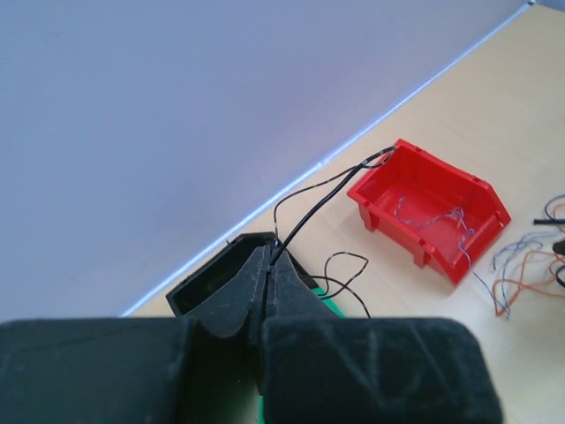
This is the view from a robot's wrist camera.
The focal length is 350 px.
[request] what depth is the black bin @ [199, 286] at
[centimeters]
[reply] roughly 50.3 centimeters
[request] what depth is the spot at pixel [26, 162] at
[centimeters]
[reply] roughly 34.5 centimeters
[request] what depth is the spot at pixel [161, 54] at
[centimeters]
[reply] roughly 35.1 centimeters
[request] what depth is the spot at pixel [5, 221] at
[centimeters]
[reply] roughly 37.3 centimeters
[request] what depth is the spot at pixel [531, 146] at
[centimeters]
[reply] roughly 53.0 centimeters
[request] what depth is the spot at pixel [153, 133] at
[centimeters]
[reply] roughly 40.5 centimeters
